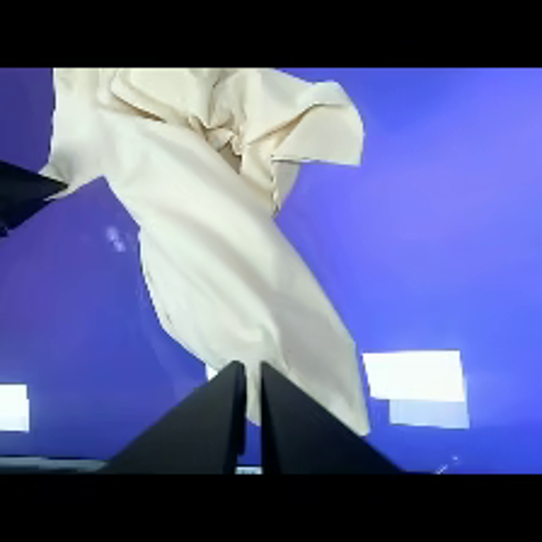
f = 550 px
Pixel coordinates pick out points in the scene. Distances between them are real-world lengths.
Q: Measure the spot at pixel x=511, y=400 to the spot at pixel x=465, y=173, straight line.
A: 7.0 in
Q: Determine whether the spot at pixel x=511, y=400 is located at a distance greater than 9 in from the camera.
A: yes
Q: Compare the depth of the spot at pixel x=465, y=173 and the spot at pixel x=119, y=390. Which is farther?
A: the spot at pixel x=119, y=390
